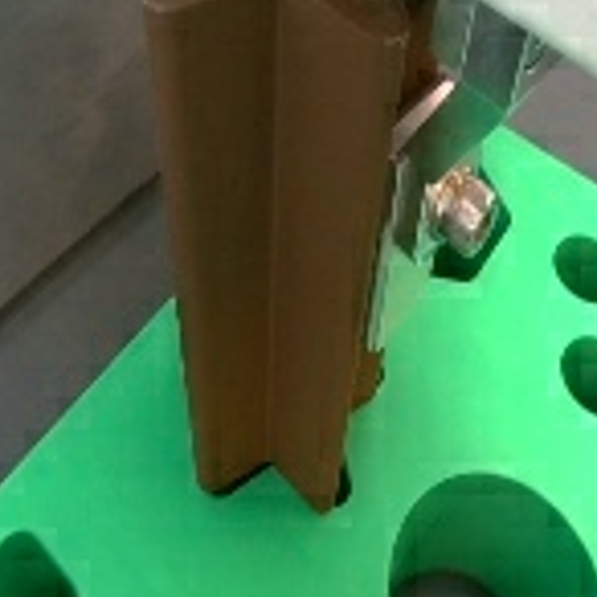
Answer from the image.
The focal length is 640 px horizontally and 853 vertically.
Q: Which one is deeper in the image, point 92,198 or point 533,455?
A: point 92,198
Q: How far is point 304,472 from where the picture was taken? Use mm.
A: 158
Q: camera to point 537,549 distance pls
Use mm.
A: 175
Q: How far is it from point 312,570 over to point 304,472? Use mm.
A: 18
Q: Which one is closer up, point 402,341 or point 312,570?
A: point 312,570
